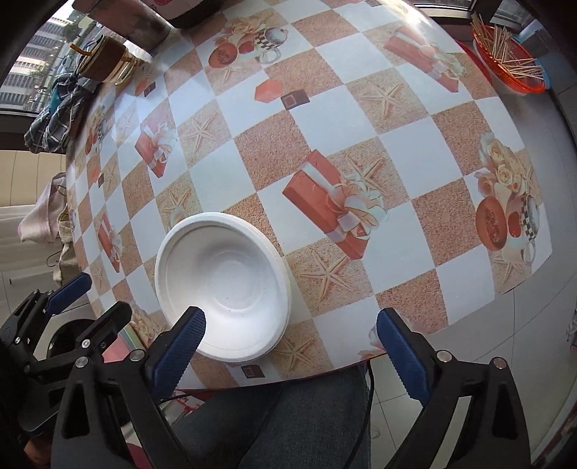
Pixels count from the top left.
<question>Tell me the distance between the camera and pixel (292,271). Report lengths in cm. Format: JSON</question>
<answer>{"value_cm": 20.9}</answer>
<question>is pixel (338,229) nearer to camera compared to pixel (133,173)
Format: JSON</question>
<answer>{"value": true}</answer>
<question>Where along the depth axis is pixel (401,77), counting from the camera in cm? Format: JSON</question>
<answer>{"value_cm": 15.6}</answer>
<question>What's the camera's distance to pixel (140,235) in cm? Format: JSON</question>
<answer>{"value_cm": 25.2}</answer>
<question>Guess how far pixel (465,134) is from the lens. Report lengths in cm. Format: JSON</question>
<answer>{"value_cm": 14.6}</answer>
